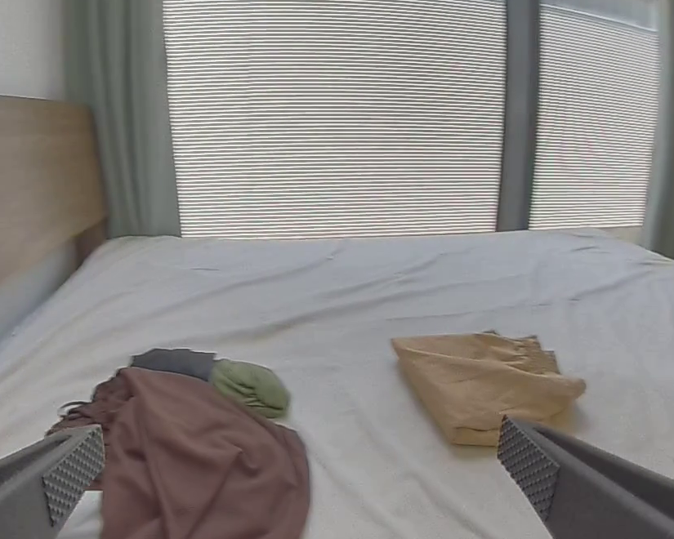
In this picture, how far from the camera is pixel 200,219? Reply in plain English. 152.0 cm.
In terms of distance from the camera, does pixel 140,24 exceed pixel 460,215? no
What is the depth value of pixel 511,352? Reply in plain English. It's 68.4 cm away.
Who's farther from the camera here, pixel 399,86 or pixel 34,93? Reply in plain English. pixel 399,86
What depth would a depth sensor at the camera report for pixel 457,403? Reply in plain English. Close to 56.7 cm.
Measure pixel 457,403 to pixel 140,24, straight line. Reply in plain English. 134.0 cm or so.
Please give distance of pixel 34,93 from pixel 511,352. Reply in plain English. That's roughly 129.1 cm.
